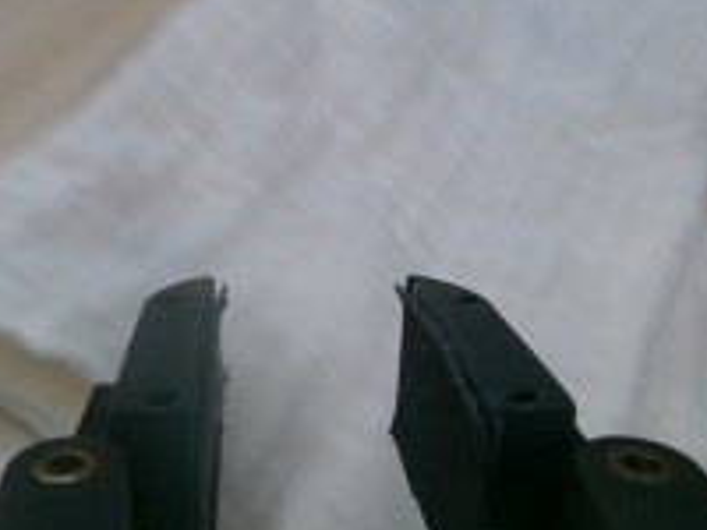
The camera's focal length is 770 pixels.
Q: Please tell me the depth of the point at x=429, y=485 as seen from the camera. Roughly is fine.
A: approx. 9 centimeters
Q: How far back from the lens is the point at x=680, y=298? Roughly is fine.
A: approx. 19 centimeters
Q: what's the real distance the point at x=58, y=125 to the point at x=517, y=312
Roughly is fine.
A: approx. 11 centimeters
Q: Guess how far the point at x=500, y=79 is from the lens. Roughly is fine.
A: approx. 21 centimeters
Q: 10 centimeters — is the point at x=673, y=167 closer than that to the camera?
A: no
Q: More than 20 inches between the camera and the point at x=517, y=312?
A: no
